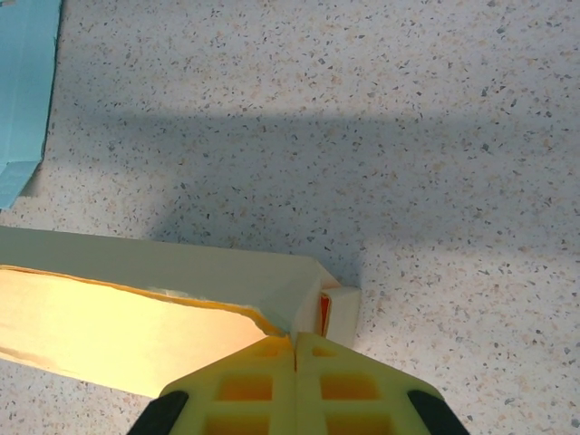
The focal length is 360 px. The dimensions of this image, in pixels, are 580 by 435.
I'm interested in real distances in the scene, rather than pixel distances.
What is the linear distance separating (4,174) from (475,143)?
35.0 cm

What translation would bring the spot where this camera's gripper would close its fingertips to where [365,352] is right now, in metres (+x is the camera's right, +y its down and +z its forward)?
(0.041, 0.041, 0.109)

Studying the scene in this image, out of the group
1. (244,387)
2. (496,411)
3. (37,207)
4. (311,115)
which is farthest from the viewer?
(37,207)

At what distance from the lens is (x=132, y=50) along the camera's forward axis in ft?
0.890

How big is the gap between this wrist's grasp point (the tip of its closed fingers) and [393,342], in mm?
123

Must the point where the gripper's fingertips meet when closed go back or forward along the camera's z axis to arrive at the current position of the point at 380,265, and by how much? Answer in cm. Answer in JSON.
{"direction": "forward", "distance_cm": 11.1}

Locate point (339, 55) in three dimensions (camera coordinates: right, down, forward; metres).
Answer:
(0.030, -0.105, 0.224)

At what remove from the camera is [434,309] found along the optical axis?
194 millimetres

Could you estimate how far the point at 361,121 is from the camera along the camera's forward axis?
216 mm

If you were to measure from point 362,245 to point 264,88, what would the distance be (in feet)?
0.400

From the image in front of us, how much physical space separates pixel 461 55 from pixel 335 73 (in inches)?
2.89

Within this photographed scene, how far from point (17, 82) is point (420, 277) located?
35.7cm

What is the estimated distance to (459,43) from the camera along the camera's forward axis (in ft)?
0.669

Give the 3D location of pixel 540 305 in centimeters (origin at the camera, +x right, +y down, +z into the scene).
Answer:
(12.8, 4.3, 18.0)

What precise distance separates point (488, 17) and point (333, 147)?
114 mm

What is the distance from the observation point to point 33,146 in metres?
0.288

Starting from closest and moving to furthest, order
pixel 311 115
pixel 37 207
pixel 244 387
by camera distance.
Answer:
pixel 244 387 → pixel 311 115 → pixel 37 207

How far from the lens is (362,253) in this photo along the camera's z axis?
0.681 feet

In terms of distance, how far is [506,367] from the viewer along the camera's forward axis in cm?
18.1

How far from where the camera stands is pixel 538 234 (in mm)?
184

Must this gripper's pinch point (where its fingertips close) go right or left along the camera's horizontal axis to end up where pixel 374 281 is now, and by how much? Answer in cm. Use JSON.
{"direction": "right", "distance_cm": 4.7}

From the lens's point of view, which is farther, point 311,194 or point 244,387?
point 311,194

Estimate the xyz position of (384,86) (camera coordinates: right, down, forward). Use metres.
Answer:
(0.057, -0.082, 0.214)

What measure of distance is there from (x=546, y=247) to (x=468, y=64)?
11.0 centimetres

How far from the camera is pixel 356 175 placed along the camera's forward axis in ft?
0.700

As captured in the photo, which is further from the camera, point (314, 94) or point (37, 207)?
point (37, 207)

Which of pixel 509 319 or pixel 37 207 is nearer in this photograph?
pixel 509 319
